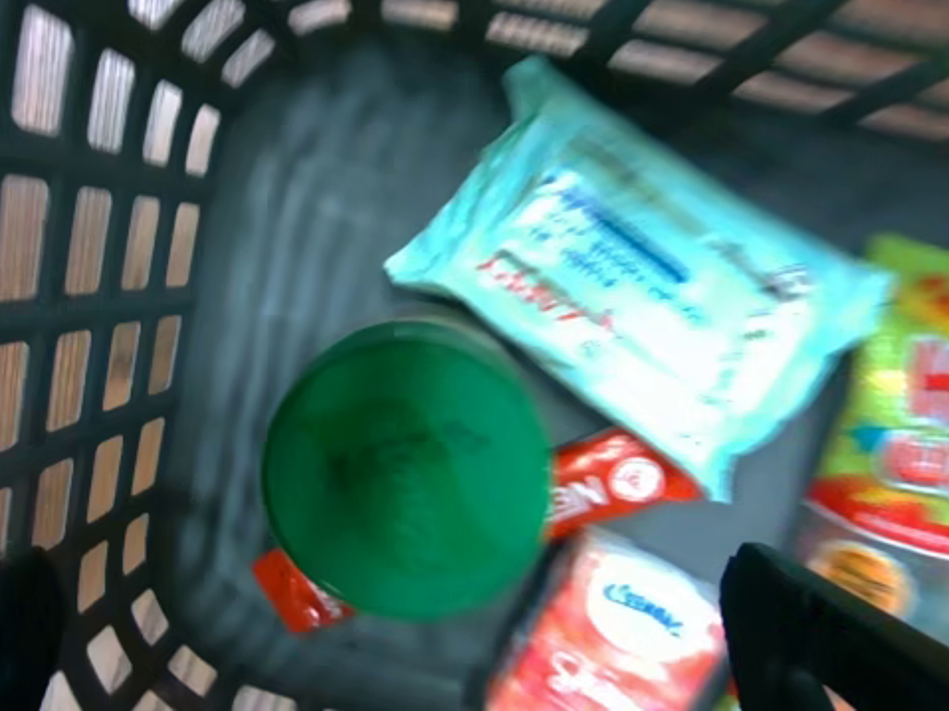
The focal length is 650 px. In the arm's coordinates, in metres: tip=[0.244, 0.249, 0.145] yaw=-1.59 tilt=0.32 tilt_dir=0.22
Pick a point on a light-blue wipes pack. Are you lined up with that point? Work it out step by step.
Light-blue wipes pack: at (642, 260)
Where the gripper would land: (408, 478)
Offset right in the image ≈ 0.062 m
Offset up in the image ≈ 0.048 m
Image right, in the arm's axes = (cos(yaw), sin(yaw)) = (cos(-1.59), sin(-1.59)) = (-0.019, -1.000)
Image up, in the arm's axes = (-sin(yaw), cos(yaw)) = (1.000, -0.019)
Move = offset right · image right + offset up · image up = 0.062 · (-0.019, -1.000) + 0.048 · (1.000, -0.019) = (0.047, -0.063) m
Goal = tip + move = (0.244, 0.249) + (0.047, -0.063) = (0.291, 0.186) m
Length of the move = √(0.047² + (-0.063)²) = 0.079 m
Lined up (within 0.02 m)? 0.079 ≥ 0.02, so no
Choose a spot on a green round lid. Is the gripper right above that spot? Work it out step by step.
Green round lid: at (399, 472)
Where the gripper would land: (408, 478)
Offset right in the image ≈ -0.003 m
Offset up in the image ≈ 0.001 m
Image right, in the arm's axes = (cos(yaw), sin(yaw)) = (cos(-1.59), sin(-1.59)) = (-0.019, -1.000)
Image up, in the arm's axes = (-sin(yaw), cos(yaw)) = (1.000, -0.019)
Move = offset right · image right + offset up · image up = -0.003 · (-0.019, -1.000) + 0.001 · (1.000, -0.019) = (0.001, 0.003) m
Goal = tip + move = (0.244, 0.249) + (0.001, 0.003) = (0.245, 0.252) m
Length of the move = √(0.001² + 0.003²) = 0.003 m
Lined up (within 0.02 m)? 0.003 < 0.02, so yes
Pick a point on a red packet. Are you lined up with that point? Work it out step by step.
Red packet: at (632, 622)
Where the gripper would land: (408, 478)
Offset right in the image ≈ 0.069 m
Offset up in the image ≈ -0.067 m
Image right, in the arm's axes = (cos(yaw), sin(yaw)) = (cos(-1.59), sin(-1.59)) = (-0.019, -1.000)
Image up, in the arm's axes = (-sin(yaw), cos(yaw)) = (1.000, -0.019)
Move = offset right · image right + offset up · image up = 0.069 · (-0.019, -1.000) + (-0.067) · (1.000, -0.019) = (-0.068, -0.068) m
Goal = tip + move = (0.244, 0.249) + (-0.068, -0.068) = (0.176, 0.181) m
Length of the move = √((-0.068)² + (-0.068)²) = 0.096 m
Lined up (within 0.02 m)? 0.096 ≥ 0.02, so no
